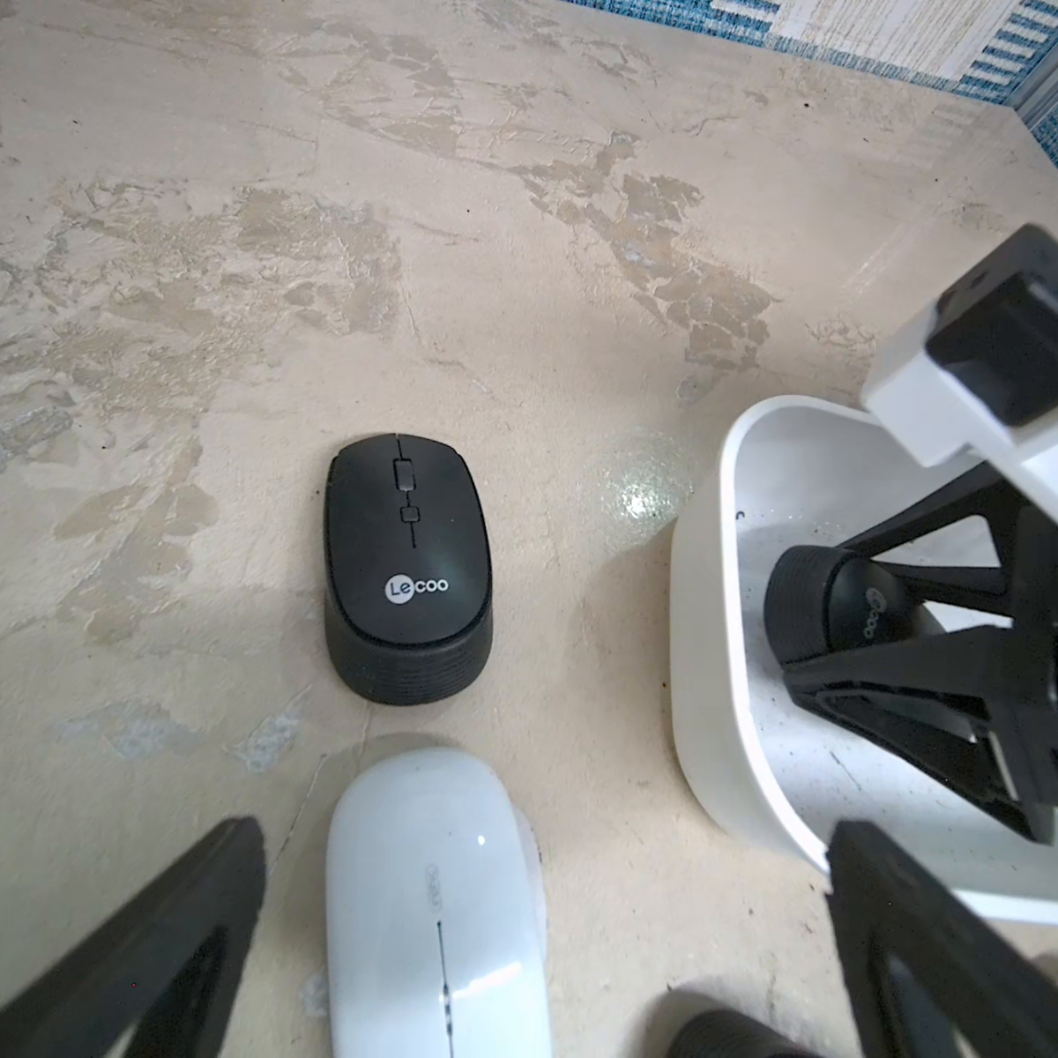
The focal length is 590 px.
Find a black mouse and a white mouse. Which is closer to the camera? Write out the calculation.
Black mouse: pixel (406, 545), depth ≈ 20.1 cm
White mouse: pixel (435, 887), depth ≈ 16.1 cm
Depths: 16.1 < 20.1
Answer: white mouse
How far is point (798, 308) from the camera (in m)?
0.365
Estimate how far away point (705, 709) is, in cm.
19.2
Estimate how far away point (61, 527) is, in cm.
19.8
